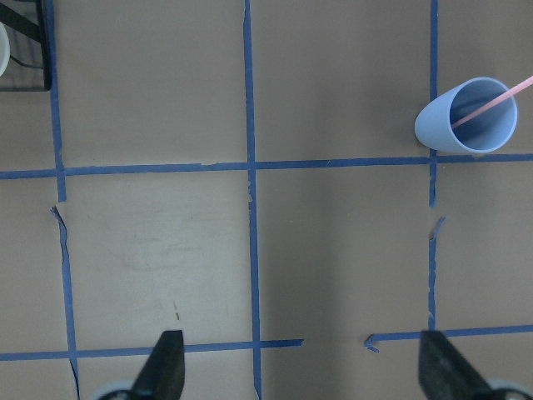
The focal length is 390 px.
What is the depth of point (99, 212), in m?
0.492
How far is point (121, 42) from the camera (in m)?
0.476
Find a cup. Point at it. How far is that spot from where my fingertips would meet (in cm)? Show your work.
Where the fingertips would meet: pixel (298, 340), depth ≈ 16.0 cm
Cup: pixel (481, 135), depth ≈ 45.3 cm
Ahead = object depth − fingertip depth = 45.3 − 16.0 = 29.3 cm
Right of the fingertips ≈ 23.8 cm
Down from the fingertips ≈ -13.5 cm
Distance = √(ahead² + right² + down²) = √(29.3² + 23.8² + (-13.5)²) = 40.1 cm
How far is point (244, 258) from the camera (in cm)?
50.8
